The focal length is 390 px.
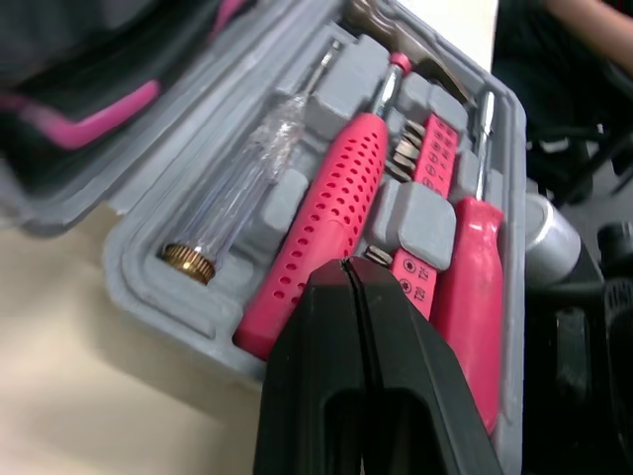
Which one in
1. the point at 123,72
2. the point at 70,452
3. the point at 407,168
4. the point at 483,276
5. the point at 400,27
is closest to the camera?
the point at 70,452

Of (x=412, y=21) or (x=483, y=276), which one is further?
(x=412, y=21)

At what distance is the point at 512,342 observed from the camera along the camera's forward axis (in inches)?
4.44

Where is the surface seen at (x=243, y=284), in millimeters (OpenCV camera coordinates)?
(-18, 12, 100)

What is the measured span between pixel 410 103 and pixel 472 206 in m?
0.049

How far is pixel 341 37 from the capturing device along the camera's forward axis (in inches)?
6.08

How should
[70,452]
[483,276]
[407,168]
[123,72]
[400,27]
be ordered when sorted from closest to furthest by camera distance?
[70,452]
[123,72]
[483,276]
[407,168]
[400,27]

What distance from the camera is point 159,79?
99mm

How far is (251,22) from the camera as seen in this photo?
0.129 m

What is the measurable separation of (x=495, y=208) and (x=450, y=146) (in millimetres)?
29

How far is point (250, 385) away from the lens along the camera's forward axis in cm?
8.4

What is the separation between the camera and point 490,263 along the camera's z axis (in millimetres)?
116

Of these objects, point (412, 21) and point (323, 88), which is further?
point (412, 21)

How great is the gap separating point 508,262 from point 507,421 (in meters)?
0.052

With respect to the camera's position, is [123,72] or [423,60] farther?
[423,60]

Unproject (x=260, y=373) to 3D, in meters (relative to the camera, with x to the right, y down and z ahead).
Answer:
(-0.011, 0.027, 0.078)

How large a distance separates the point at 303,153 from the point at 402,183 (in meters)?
0.035

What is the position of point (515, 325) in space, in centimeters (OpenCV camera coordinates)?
(6.1, 2.7, 11.7)

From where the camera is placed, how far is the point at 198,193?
0.314 ft

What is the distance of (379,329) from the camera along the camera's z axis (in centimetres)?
6.6

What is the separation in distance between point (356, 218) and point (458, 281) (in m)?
0.035

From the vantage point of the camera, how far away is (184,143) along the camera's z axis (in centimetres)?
9.8

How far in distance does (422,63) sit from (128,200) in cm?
14.2
